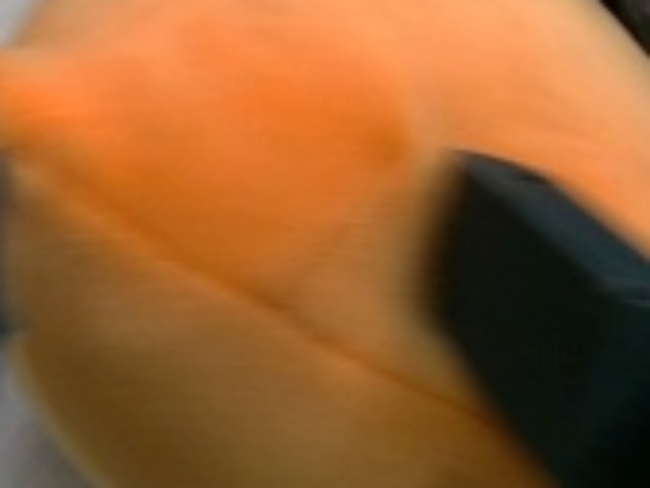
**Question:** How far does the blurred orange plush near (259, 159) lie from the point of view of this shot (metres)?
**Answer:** 0.095 m.

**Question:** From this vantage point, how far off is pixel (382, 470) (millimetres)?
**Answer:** 99 mm.

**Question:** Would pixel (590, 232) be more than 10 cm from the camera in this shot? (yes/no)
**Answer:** No.

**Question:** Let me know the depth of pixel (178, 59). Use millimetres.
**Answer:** 96 mm.

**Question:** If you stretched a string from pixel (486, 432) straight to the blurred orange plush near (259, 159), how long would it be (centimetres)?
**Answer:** 3.8 cm.

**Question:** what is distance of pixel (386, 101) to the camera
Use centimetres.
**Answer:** 9.8 cm.

